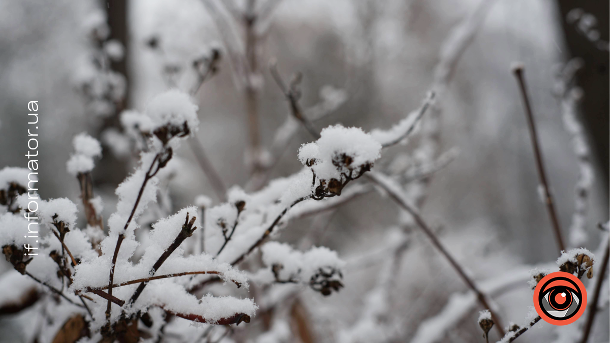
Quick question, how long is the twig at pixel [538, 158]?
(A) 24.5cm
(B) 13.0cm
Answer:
B
